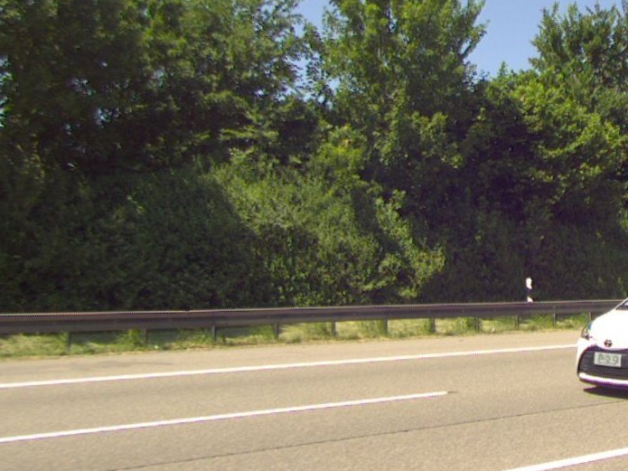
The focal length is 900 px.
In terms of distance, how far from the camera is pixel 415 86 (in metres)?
32.8

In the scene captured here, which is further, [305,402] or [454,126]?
[454,126]

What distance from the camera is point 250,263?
24.7 m

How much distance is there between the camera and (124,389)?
11425 mm

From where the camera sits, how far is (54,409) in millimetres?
10058

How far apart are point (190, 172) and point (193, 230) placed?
2.54m

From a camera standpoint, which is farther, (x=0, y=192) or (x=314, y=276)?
(x=314, y=276)

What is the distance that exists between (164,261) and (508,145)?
54.1 ft

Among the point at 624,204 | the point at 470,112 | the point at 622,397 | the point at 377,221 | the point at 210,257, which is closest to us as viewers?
the point at 622,397

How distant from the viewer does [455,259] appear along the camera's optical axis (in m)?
28.6

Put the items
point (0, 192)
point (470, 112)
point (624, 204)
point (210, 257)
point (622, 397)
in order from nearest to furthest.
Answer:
point (622, 397) < point (0, 192) < point (210, 257) < point (470, 112) < point (624, 204)

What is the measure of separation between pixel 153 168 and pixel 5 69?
5401mm

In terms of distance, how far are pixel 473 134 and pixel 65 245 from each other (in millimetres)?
12604

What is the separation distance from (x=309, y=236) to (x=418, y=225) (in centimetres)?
397

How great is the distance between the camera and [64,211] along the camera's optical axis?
23854 mm

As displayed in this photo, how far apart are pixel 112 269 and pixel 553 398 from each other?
48.7ft

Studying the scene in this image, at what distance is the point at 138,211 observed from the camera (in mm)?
24655

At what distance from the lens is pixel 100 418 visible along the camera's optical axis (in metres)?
9.34

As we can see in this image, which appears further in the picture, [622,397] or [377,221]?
[377,221]

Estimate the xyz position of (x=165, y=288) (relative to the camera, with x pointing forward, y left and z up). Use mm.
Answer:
(23426, 3584, -1291)

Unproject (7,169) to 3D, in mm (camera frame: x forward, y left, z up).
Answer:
(22686, 6977, 1451)

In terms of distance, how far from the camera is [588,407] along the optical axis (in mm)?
9318

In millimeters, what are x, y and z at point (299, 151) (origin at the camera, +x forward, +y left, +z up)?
(29523, 381, 2595)
